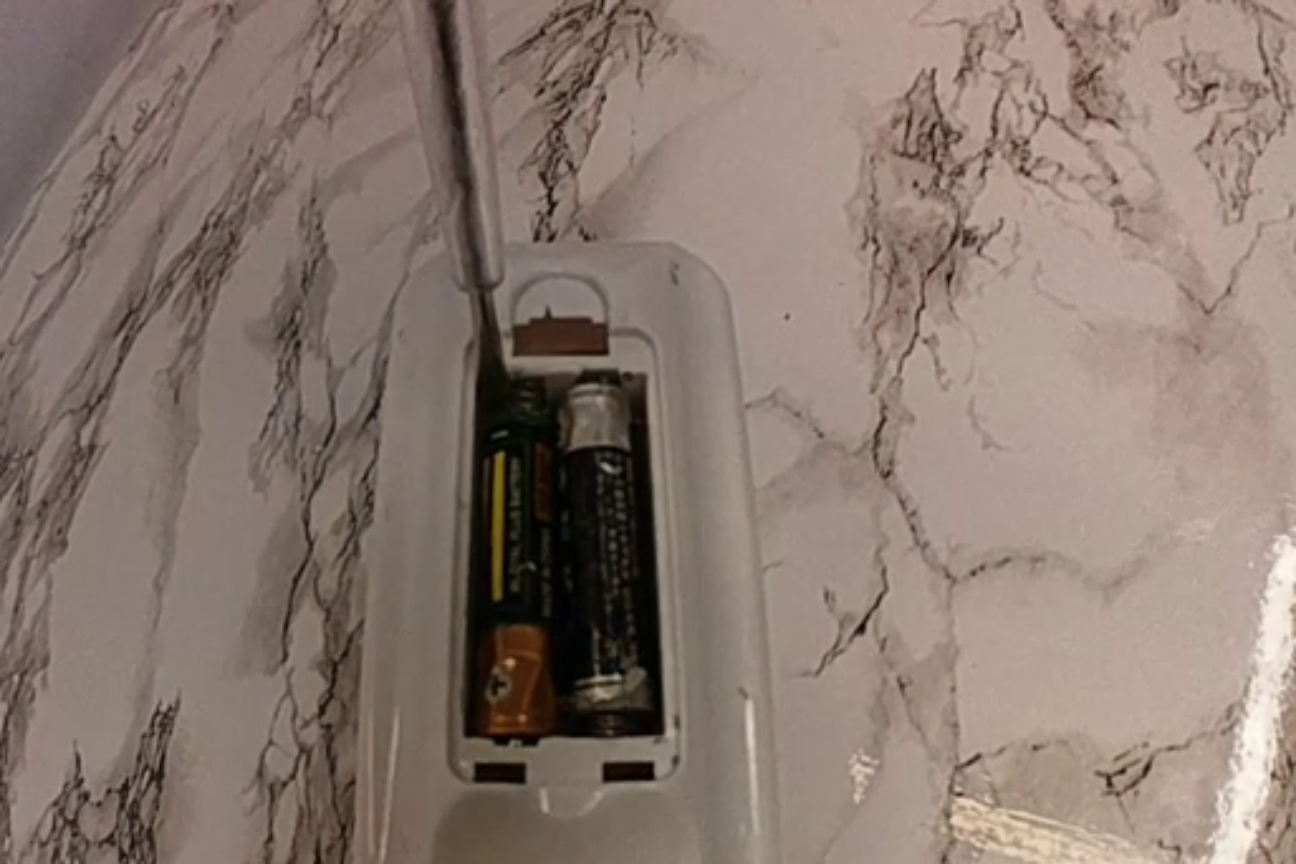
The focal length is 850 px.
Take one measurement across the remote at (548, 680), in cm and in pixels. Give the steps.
Physical span ≈ 4.6 cm
Endpoints: (362, 680), (766, 680)
Apparent span = 766 - 362 = 404 px
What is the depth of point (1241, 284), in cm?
16.4
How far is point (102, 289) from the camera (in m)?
0.351
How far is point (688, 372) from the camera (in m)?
0.108
